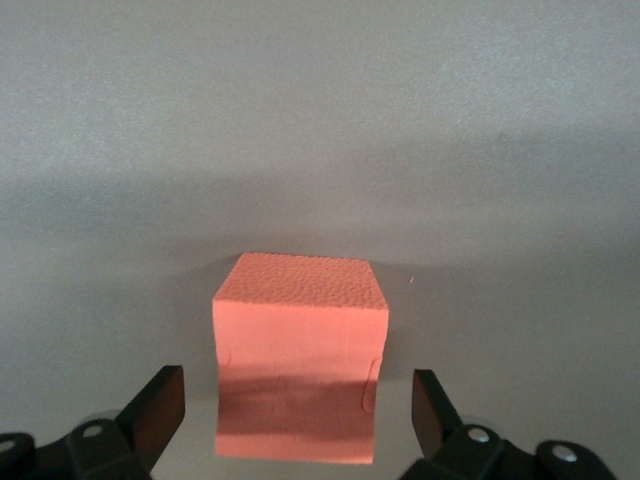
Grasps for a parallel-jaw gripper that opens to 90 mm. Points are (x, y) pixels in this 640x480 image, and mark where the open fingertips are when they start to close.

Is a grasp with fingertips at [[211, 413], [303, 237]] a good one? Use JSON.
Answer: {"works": true}

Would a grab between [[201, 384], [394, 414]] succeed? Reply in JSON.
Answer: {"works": true}

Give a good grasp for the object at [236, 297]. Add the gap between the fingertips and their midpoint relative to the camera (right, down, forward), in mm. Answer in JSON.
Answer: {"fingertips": [[208, 338], [395, 349]], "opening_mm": 77, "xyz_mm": [-9, 41, 160]}

